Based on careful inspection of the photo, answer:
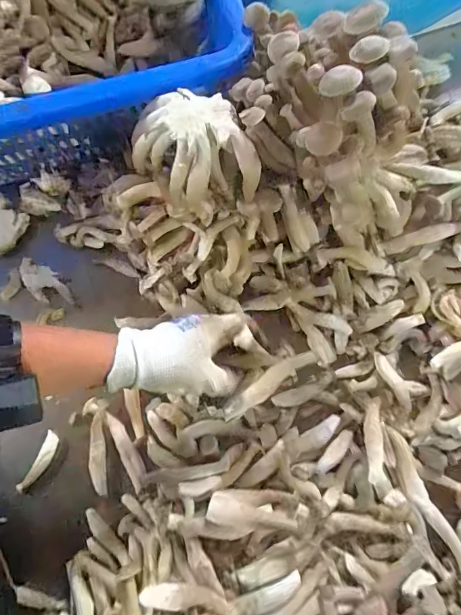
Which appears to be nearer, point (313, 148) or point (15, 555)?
point (313, 148)

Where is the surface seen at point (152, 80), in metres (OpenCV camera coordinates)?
(-0.079, -0.231, 0.426)

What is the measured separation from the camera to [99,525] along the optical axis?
1.497 feet

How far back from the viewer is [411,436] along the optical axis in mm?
480

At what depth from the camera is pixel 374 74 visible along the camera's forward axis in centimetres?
31.4

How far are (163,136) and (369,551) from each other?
0.46 m

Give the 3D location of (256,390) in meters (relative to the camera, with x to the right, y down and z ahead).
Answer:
(0.023, 0.072, 0.394)

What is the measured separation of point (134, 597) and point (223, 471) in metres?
0.14

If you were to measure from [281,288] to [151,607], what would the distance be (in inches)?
13.29

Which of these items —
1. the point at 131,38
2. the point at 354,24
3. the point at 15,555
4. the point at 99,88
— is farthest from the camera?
the point at 131,38

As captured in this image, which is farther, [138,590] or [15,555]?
[15,555]

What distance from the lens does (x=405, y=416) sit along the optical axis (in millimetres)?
491

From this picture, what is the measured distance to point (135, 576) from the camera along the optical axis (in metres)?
0.43

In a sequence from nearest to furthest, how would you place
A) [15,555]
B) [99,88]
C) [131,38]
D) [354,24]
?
[354,24] < [99,88] < [15,555] < [131,38]

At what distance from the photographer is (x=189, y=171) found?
1.402 feet

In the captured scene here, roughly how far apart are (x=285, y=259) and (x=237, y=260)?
0.284ft

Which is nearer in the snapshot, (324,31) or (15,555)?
(324,31)

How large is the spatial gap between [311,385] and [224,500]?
15.4 centimetres

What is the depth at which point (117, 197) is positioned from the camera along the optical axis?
463 mm

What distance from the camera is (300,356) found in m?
0.39

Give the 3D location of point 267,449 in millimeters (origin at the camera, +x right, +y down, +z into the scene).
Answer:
(37, 143, 456)

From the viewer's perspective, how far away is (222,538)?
42.7cm

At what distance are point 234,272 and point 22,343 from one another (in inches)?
8.88
